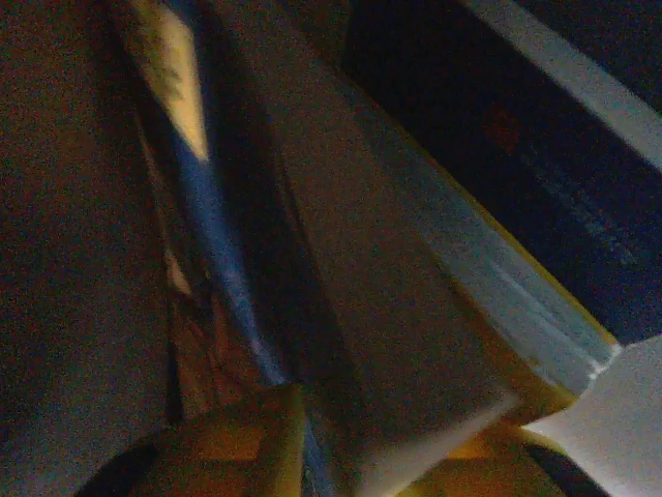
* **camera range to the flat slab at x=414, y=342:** 2.5 inches
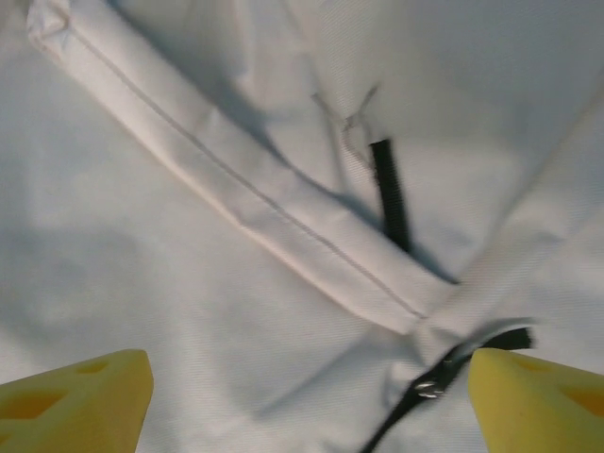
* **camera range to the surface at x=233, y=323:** 7.2 inches
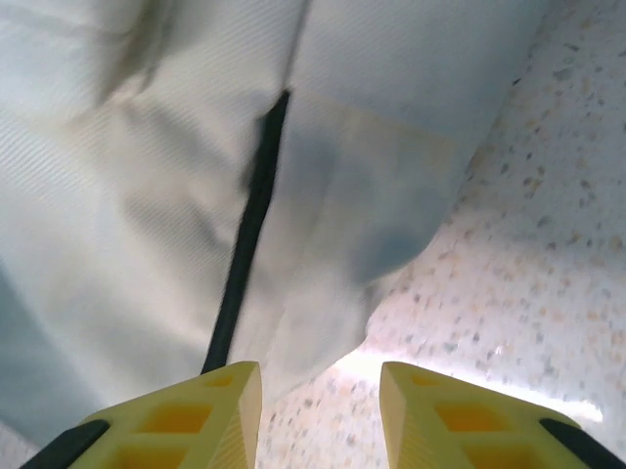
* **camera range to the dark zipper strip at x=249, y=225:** 4.9 inches
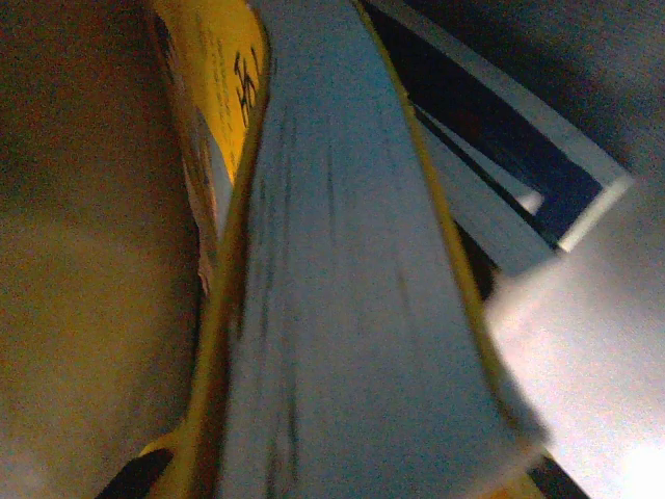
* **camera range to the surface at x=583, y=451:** 5.1 inches
